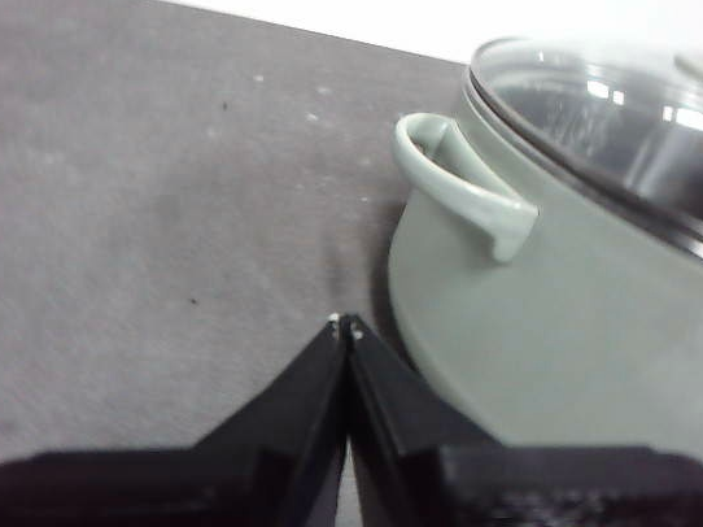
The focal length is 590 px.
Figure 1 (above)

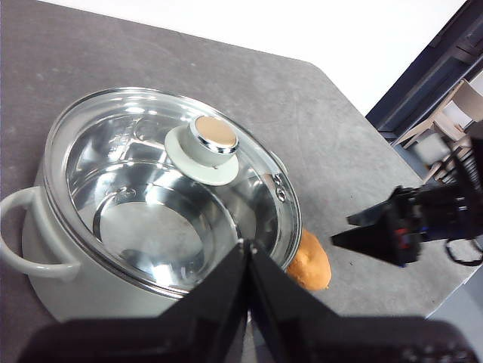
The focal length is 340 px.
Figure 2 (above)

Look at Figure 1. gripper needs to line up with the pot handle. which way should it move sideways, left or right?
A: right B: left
A: right
